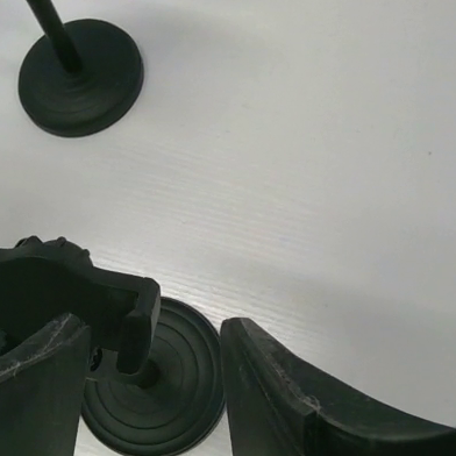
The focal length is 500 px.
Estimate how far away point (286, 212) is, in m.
0.375
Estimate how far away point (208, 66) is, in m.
0.424
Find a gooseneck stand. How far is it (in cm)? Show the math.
Pixel: (80, 77)
Edge pixels: (23, 60), (140, 59)
Span in pixels = sqrt((140 - 23)^2 + (60 - 59)^2) = 117 px
Real span ≈ 10.7 cm
Depth = focal length * real span / span in pixels = 500 * 10.7 / 117 = 45.7 cm
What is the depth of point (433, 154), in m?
0.366
